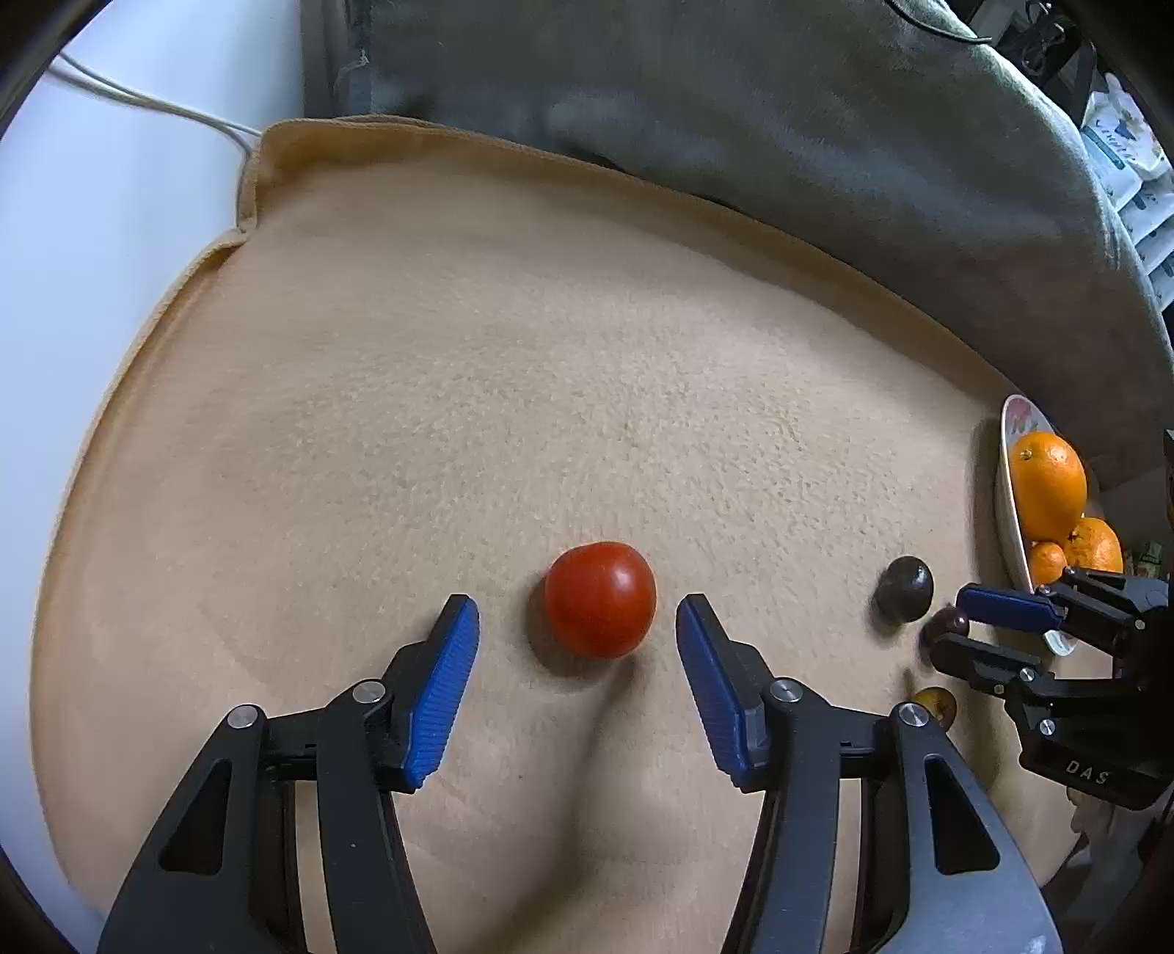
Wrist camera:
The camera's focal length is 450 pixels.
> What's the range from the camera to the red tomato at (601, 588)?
11 centimetres
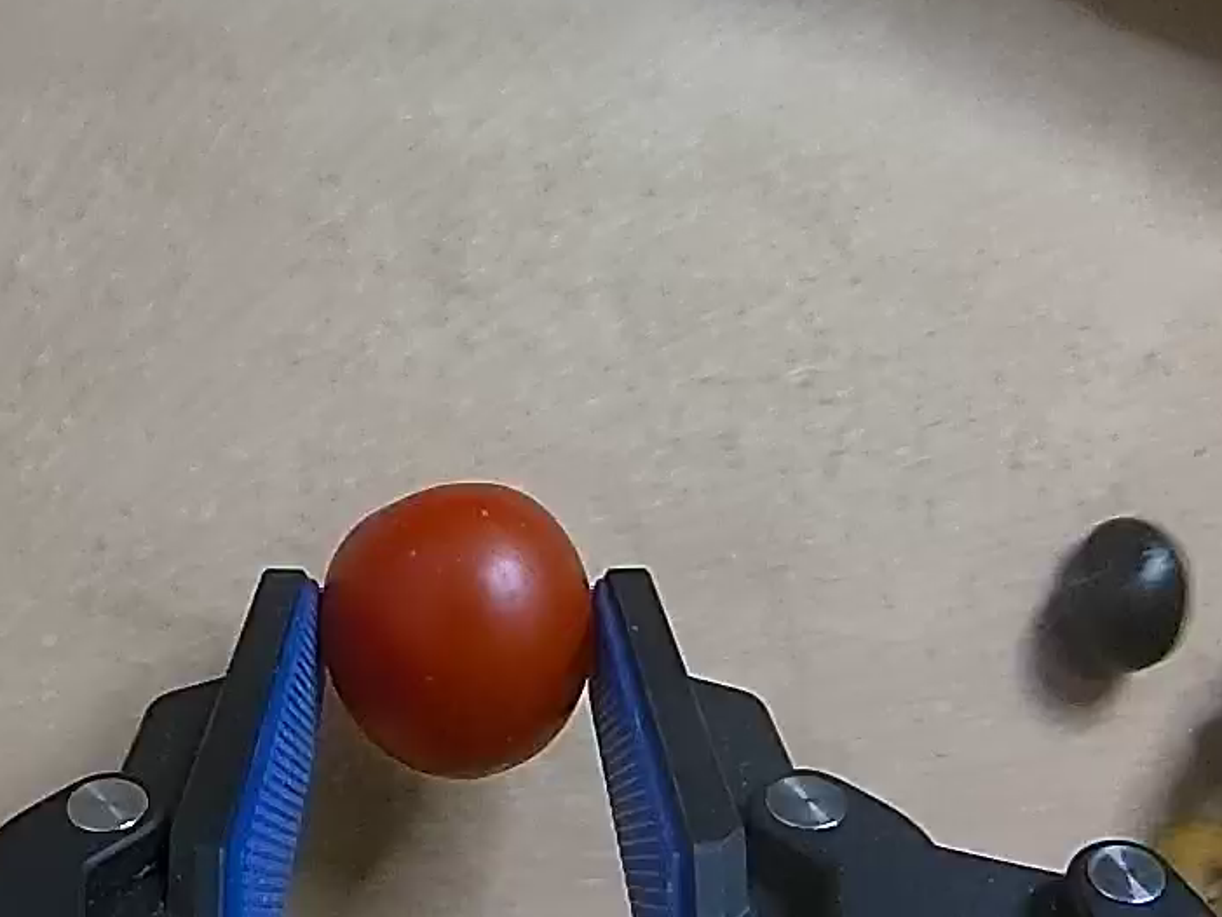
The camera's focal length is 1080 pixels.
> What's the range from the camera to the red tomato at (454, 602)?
11 centimetres
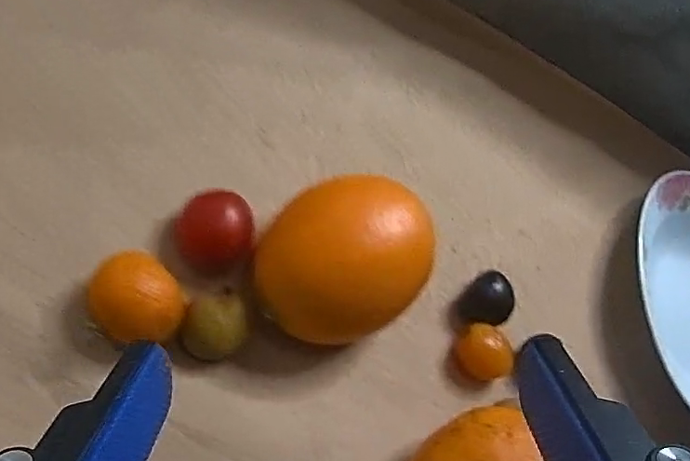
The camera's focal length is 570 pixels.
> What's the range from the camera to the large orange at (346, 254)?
21 centimetres
